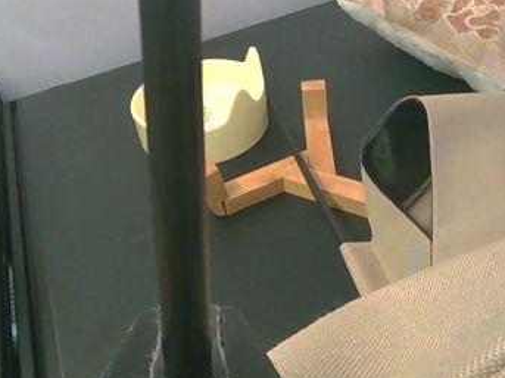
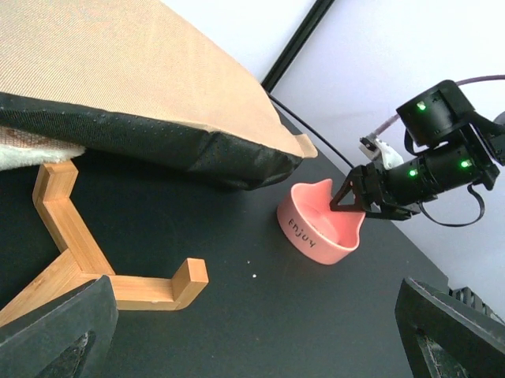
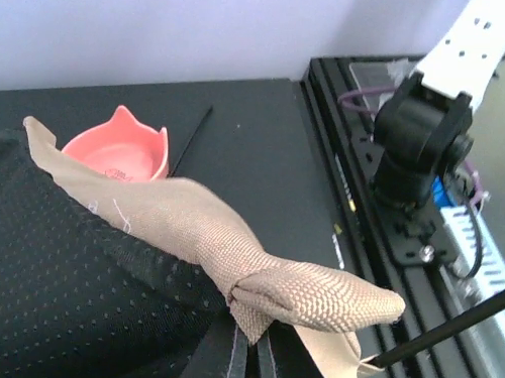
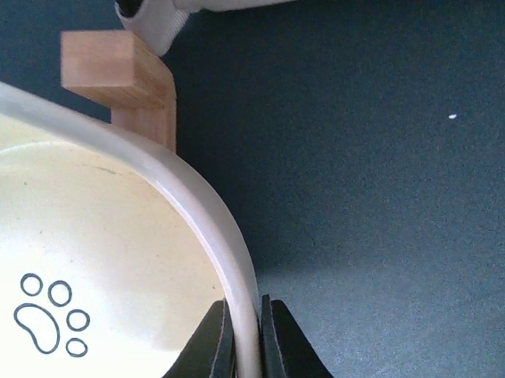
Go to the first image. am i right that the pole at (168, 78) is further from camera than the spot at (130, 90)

no

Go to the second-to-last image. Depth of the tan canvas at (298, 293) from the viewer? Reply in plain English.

The camera is 7.6 cm from the tan canvas at (298, 293).

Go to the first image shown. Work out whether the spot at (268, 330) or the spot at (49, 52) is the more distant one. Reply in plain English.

The farther one is the spot at (49, 52).

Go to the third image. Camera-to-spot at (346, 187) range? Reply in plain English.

About 50.2 cm.

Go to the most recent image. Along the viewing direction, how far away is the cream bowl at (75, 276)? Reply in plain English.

Estimated at 11.1 cm.

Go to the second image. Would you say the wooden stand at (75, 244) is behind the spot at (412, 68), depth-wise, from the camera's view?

no

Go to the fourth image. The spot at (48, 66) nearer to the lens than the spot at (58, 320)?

no

